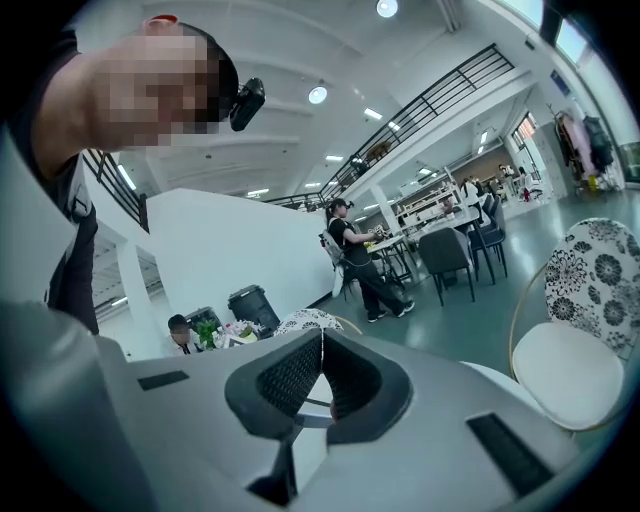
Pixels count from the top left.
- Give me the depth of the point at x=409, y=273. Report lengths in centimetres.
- 249.4 centimetres
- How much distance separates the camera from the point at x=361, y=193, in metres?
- 4.751 metres
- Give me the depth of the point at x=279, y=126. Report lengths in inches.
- 179.5 inches
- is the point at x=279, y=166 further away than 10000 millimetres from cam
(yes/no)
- no
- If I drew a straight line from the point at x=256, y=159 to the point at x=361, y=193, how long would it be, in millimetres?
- 4589 millimetres
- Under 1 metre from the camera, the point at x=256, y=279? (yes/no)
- no
